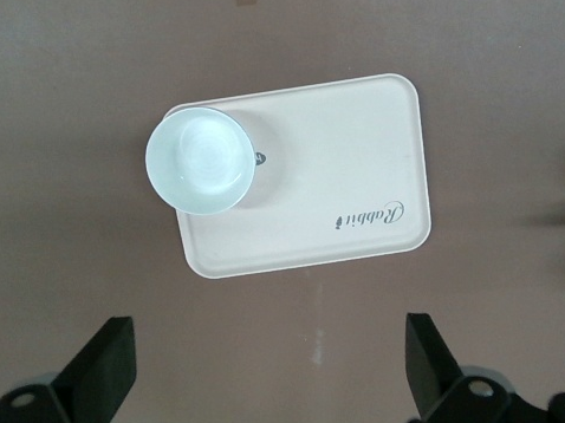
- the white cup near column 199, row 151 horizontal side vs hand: left
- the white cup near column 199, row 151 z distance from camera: 21.2 inches
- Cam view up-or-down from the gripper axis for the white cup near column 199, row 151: up
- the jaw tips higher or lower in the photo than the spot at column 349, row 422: higher
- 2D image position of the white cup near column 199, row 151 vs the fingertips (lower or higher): higher
